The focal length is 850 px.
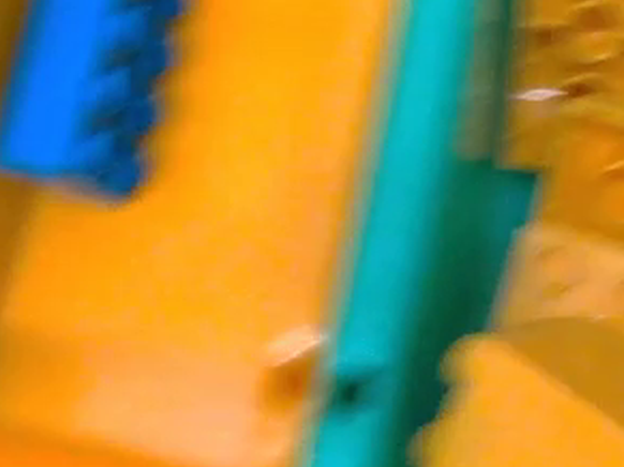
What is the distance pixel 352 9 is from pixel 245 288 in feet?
0.31

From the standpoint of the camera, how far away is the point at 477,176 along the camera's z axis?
161 mm

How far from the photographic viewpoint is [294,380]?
0.13 m

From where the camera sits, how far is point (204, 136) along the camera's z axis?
0.22 meters

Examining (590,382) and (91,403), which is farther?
(91,403)

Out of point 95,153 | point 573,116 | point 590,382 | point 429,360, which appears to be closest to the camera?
point 590,382

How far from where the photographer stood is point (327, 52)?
219 millimetres

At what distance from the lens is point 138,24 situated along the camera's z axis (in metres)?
0.21

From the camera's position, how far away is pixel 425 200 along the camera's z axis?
125mm

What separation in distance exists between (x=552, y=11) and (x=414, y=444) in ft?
0.32

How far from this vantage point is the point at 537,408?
11.9 cm

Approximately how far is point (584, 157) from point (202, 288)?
99mm

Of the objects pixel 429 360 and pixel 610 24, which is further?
pixel 610 24

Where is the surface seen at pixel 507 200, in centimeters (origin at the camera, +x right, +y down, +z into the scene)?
(4.6, -0.8, 19.5)

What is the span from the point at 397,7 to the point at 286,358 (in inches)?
2.27

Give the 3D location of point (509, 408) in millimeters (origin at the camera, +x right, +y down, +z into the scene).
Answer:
(29, 25, 121)

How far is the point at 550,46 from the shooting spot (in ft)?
0.59

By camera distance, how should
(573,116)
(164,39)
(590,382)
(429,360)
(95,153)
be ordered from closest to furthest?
(590,382), (429,360), (573,116), (95,153), (164,39)

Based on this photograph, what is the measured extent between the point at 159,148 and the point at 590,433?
0.15 metres

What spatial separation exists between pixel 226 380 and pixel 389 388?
0.312 feet

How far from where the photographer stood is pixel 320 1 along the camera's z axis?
22.3 centimetres

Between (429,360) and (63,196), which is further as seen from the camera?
(63,196)

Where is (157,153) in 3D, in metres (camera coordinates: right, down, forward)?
(-0.040, -0.021, 0.227)
